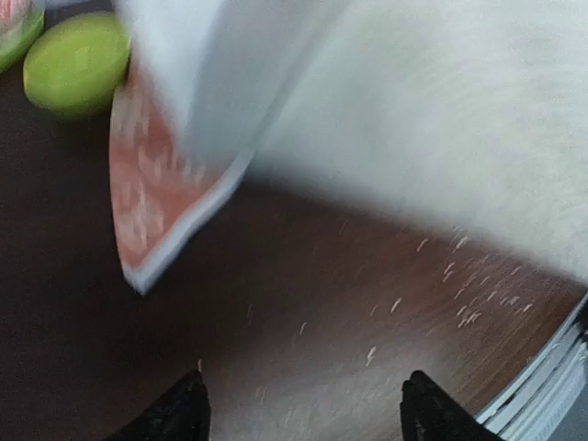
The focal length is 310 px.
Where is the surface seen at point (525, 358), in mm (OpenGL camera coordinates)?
(293, -169, -307)

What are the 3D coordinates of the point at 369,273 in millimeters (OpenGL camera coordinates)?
(65, -42, -288)

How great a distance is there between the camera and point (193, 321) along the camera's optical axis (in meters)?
0.23

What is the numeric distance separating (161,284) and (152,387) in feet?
0.28

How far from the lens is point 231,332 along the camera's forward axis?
0.23m

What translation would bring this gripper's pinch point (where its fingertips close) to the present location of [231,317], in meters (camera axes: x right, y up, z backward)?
(-0.057, -0.018, -0.146)

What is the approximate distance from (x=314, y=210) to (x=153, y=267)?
156mm

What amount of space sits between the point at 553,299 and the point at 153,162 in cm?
56.1

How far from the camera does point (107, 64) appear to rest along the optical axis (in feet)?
0.85

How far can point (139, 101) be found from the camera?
0.868 ft

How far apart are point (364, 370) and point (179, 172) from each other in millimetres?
243

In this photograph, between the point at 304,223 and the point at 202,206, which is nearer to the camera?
the point at 202,206

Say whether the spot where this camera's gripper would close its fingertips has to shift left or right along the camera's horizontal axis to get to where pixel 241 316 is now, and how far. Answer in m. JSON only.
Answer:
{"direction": "left", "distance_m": 0.050}

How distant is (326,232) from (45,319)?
26.8 cm

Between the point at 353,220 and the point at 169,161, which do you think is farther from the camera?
the point at 353,220

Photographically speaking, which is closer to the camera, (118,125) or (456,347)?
(118,125)

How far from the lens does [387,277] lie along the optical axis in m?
0.29

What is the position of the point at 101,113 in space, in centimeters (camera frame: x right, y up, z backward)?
(-21.5, 12.5, -26.9)

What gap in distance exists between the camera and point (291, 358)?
0.787ft

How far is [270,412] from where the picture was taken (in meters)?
0.22

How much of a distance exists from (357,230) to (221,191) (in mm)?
136

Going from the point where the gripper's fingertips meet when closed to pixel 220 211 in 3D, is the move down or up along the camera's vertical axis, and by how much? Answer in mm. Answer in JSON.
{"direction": "up", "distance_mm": 69}

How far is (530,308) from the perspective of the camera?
1.113 feet

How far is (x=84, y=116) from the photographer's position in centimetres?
26.1

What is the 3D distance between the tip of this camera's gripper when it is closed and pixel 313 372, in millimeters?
161
